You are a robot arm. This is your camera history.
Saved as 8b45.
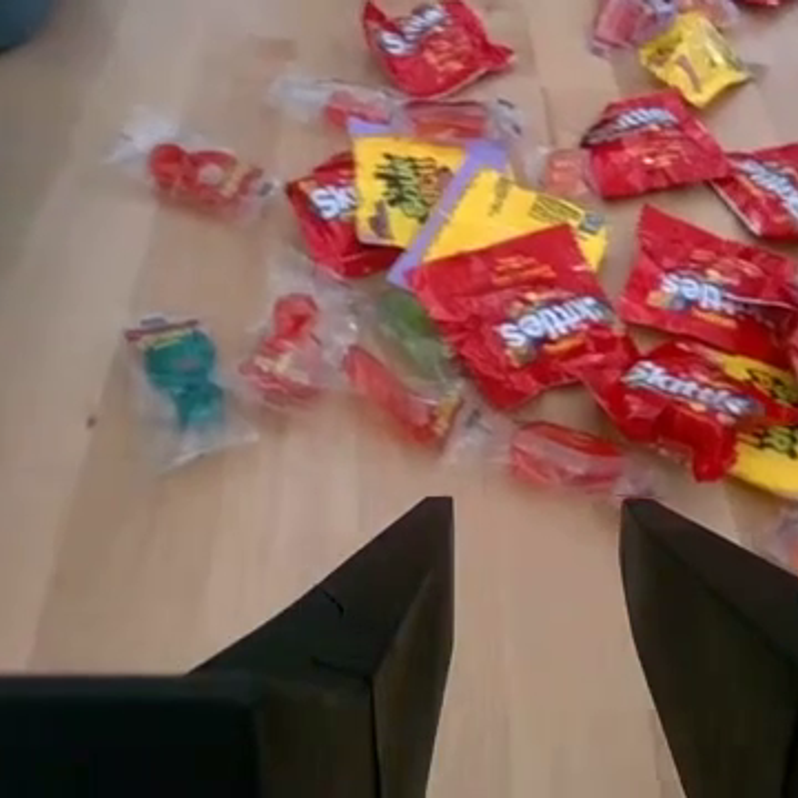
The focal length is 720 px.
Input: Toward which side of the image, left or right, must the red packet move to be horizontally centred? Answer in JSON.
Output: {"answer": "left"}
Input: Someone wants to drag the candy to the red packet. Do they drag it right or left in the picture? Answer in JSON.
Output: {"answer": "right"}
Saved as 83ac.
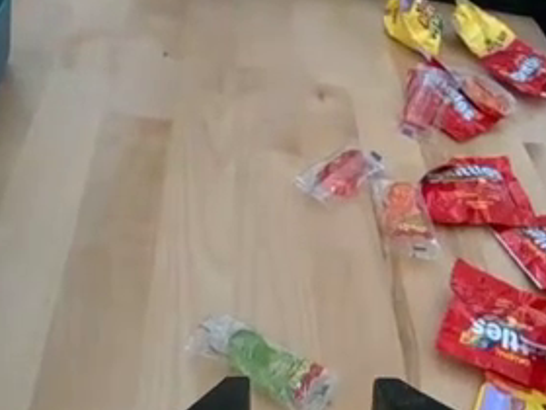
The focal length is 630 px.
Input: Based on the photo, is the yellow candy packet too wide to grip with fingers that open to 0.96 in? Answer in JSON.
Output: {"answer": true}
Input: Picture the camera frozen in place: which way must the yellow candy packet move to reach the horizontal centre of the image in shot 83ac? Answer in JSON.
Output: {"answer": "left"}
